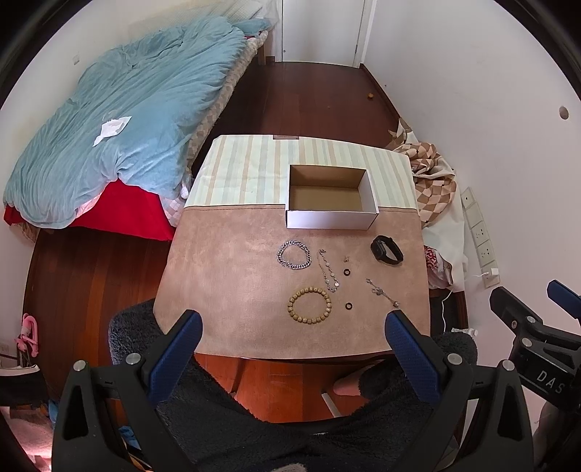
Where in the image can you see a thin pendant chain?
(327, 270)

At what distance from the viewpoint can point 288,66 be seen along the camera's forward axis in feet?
5.807

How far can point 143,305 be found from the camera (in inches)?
15.54

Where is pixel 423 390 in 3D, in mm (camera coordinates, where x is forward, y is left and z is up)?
(63, -53, -57)

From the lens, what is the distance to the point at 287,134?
49.28 inches

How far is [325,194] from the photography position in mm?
508

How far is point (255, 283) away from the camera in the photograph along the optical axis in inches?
16.60

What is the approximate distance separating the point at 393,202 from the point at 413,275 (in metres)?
0.193

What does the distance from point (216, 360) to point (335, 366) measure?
1.482 feet

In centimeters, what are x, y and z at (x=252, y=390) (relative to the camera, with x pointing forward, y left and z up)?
(69.0, 14.7, -53.3)

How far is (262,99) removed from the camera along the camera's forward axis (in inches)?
56.61

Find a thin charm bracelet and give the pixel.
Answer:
(382, 293)

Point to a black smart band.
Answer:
(387, 249)

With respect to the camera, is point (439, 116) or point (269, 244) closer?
point (269, 244)

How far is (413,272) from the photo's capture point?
43.8 centimetres

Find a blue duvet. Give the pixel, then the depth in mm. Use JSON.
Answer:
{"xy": [148, 112], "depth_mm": 431}

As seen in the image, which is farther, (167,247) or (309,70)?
(309,70)

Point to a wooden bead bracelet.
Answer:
(309,304)

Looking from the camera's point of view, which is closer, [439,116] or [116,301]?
[116,301]

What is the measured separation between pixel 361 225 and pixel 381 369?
15.14 inches

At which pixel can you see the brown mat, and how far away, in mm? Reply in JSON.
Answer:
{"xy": [225, 276], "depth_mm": 424}

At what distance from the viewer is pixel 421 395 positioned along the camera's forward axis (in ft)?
0.208

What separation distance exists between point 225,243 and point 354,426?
44.6cm
